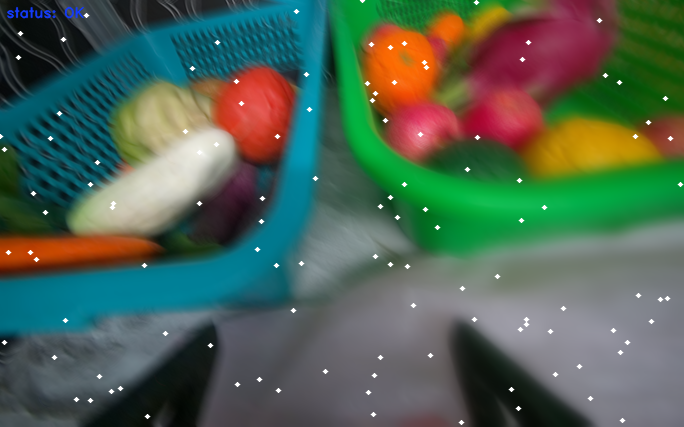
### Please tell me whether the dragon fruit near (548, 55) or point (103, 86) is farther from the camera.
The farther one is point (103, 86).

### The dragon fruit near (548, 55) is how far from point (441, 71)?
Around 9.2 centimeters.

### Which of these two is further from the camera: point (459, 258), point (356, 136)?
The more distant is point (459, 258).

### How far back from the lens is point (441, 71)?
Its depth is about 26.0 centimeters.

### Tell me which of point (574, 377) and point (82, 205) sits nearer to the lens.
I'd say point (574, 377).

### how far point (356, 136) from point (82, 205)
Approximately 19.9 centimeters.

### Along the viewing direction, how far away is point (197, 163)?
I'd estimate 16.6 centimeters.

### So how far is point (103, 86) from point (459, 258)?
About 39.5 centimeters, straight-line.

